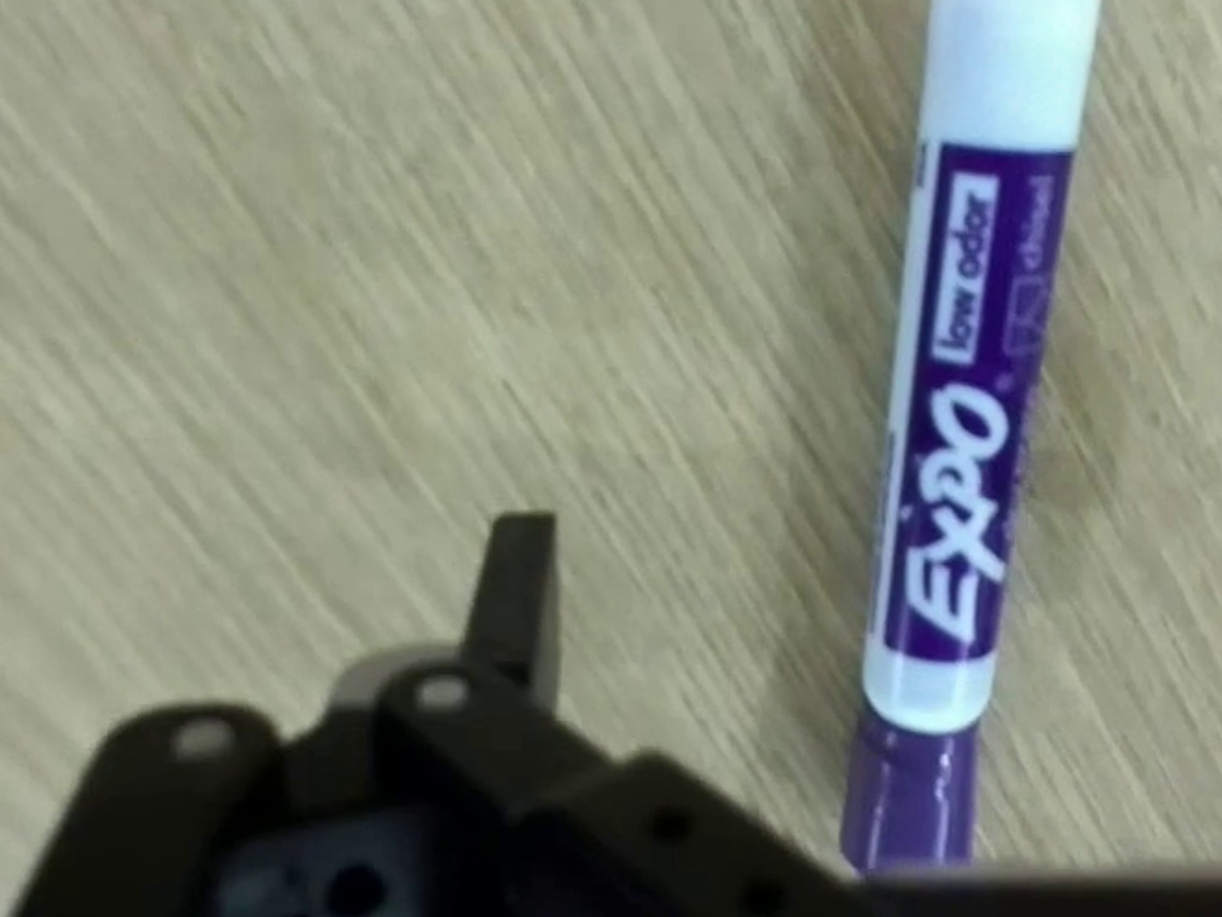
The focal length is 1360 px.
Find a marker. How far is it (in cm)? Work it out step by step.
Location: (974, 371)
Edges: (887, 418), (1027, 433)
Size in pixels = sqrt((1027 - 887)^2 + (433 - 418)^2) = 141 px
Real size ≈ 1.7 cm
Distance from the camera = focal length * real size / size in pixels = 1360 * 1.7 / 141 = 16.4 cm
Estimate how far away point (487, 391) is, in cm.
18.6
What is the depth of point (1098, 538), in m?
0.194
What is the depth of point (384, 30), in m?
0.172
